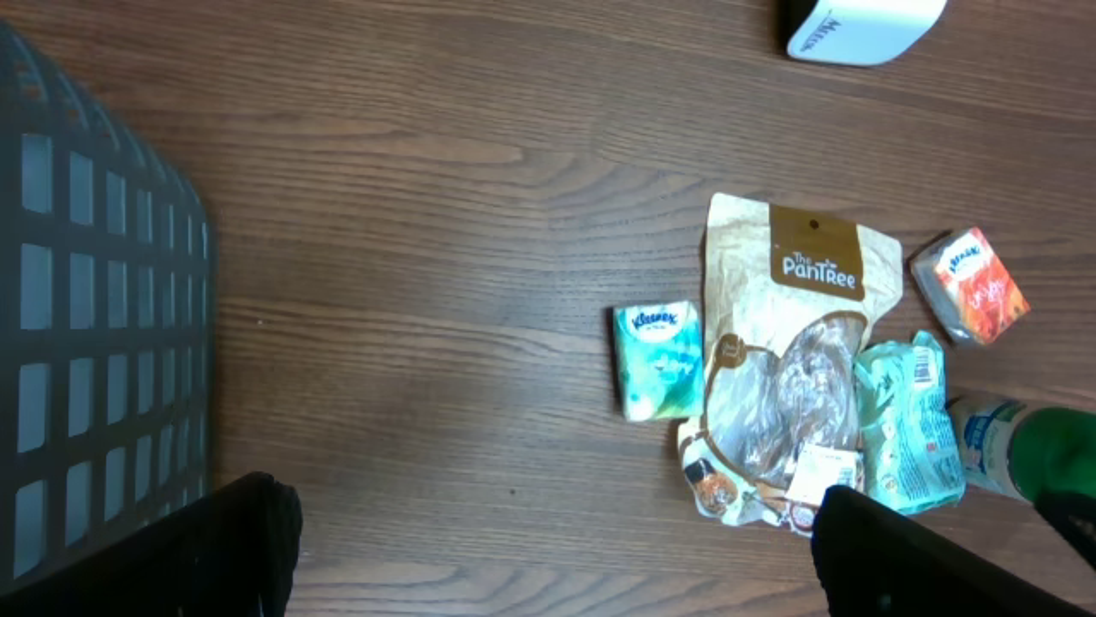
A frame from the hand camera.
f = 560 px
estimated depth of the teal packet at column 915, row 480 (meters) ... 0.39
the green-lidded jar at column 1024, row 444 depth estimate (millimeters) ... 354
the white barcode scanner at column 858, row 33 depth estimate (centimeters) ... 38
